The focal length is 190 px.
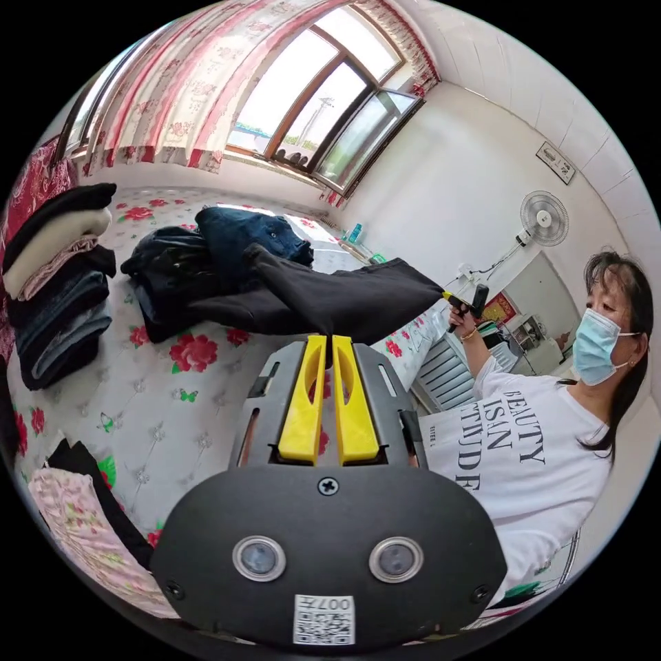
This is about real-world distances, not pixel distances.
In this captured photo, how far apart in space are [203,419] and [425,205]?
215.9cm

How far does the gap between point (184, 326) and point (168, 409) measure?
24.2 centimetres

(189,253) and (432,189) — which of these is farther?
(432,189)

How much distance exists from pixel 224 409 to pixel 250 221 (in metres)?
0.545

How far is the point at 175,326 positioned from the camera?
1.436ft

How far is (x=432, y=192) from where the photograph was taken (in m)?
1.376

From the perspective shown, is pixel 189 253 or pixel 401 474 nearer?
pixel 401 474

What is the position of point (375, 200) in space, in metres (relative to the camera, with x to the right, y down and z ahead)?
(0.442, -1.418, 1.697)

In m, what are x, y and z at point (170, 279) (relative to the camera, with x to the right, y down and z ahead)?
(-0.403, -0.142, 0.369)

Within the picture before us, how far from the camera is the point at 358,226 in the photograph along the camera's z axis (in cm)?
183.2

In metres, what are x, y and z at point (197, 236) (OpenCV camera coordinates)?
(-0.416, -0.309, 0.465)

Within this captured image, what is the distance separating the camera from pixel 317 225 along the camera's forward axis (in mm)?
1773

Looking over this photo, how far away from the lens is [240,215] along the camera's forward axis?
487 millimetres

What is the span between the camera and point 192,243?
43.4cm

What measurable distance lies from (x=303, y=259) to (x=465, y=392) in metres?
2.114

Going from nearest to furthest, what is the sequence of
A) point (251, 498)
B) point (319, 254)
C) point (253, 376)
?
point (251, 498) < point (253, 376) < point (319, 254)

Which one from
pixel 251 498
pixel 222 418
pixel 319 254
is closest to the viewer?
pixel 251 498

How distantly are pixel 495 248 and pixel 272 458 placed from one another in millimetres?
2062

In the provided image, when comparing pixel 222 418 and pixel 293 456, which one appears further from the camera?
pixel 222 418

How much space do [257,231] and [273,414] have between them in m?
0.613

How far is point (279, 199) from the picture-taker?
60.43 inches

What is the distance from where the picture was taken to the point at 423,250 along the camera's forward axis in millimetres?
1674

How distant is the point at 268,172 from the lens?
1.207 m
